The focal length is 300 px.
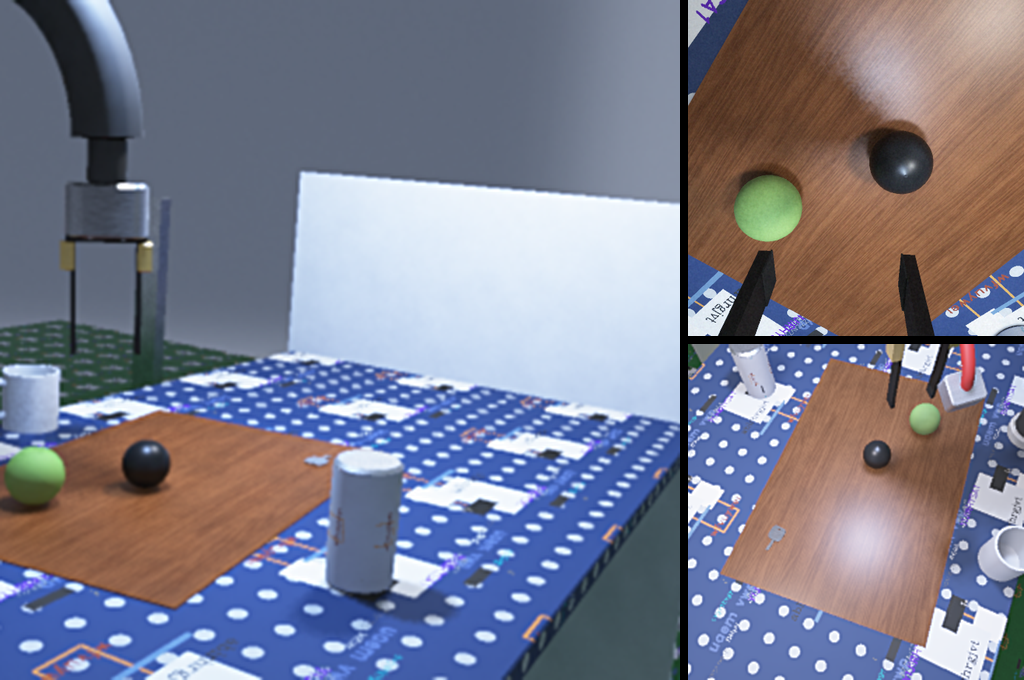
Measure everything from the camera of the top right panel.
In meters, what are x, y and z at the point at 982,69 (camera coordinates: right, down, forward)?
(0.112, -0.087, 0.267)

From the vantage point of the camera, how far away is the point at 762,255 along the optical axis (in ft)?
0.473

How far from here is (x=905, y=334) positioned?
15.93 inches

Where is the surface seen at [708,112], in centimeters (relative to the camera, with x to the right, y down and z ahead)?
(-13.7, -5.2, 28.0)

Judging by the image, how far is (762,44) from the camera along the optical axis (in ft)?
0.844

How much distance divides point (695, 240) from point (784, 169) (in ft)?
0.464

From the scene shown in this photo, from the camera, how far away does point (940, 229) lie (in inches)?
13.24

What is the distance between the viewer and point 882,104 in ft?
0.916

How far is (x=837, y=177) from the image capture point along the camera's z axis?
309 millimetres

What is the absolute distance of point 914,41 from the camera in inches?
10.13

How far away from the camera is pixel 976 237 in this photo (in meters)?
0.341

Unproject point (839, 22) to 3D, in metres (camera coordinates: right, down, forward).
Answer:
(-0.014, -0.121, 0.251)

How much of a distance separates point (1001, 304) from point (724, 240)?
348 mm

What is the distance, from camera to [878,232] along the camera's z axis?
1.106ft
